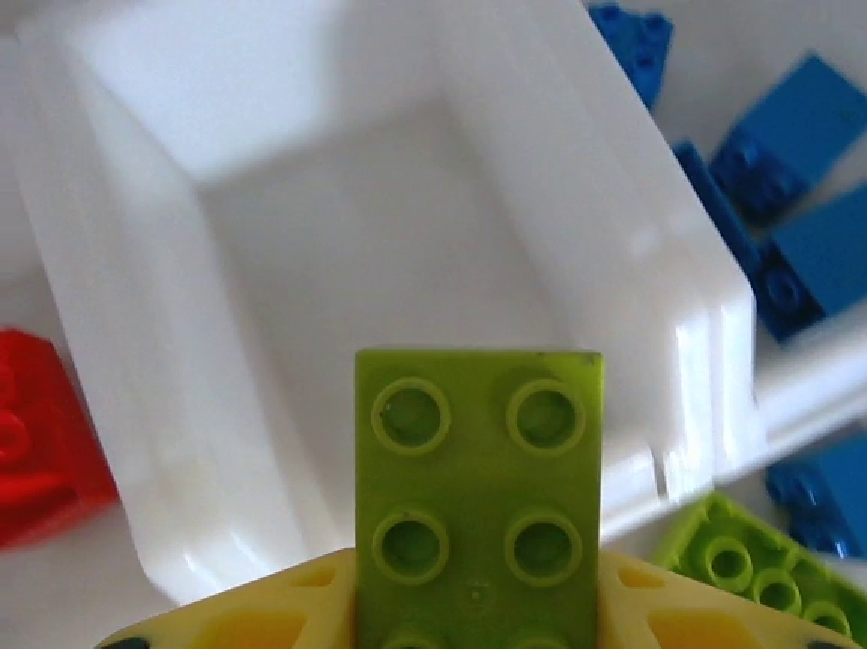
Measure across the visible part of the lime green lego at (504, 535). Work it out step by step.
Actual size ≈ 3.0 cm
Opposite edges: (356, 535), (597, 535)
Size in pixels = 597 - 356 = 241 px
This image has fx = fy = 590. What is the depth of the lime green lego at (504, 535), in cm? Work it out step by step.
Depth = focal length × actual size / size in pixels = 590 × 3.0 / 241 = 7.3 cm
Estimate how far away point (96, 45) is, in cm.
15.1
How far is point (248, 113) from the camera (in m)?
0.19
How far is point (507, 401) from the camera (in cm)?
7.3
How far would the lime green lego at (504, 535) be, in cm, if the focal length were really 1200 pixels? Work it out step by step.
Depth = focal length × actual size / size in pixels = 1200 × 3.0 / 241 = 14.9 cm
